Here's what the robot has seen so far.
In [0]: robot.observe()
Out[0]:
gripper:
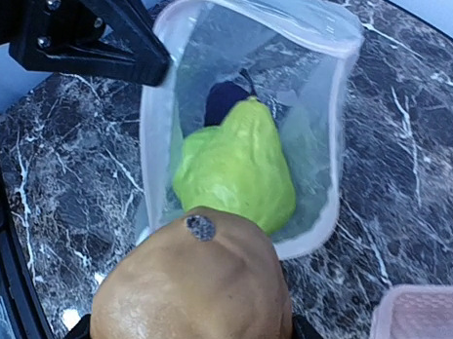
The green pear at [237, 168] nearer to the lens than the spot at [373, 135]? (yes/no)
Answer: Yes
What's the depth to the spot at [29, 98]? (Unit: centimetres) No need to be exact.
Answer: 55 cm
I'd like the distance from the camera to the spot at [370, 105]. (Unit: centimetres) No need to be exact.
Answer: 40 cm
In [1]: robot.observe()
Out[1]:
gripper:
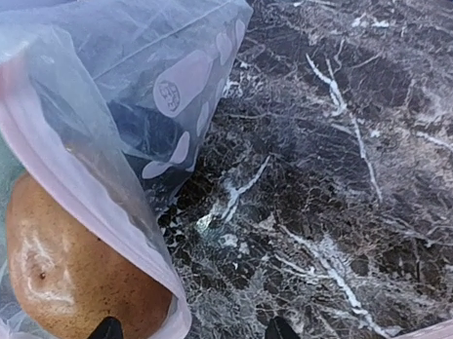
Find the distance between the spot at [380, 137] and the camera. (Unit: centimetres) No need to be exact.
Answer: 28 cm
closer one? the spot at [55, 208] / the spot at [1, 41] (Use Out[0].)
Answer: The spot at [1, 41]
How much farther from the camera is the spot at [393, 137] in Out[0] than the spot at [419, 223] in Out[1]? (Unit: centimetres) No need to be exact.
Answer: 13 cm
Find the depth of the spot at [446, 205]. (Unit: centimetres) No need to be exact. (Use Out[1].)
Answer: 24 cm
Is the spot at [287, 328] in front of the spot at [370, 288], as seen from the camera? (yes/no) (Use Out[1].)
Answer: Yes
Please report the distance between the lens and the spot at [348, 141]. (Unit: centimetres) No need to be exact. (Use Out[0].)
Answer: 38 cm
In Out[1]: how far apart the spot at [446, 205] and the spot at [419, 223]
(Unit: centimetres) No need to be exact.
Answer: 3 cm
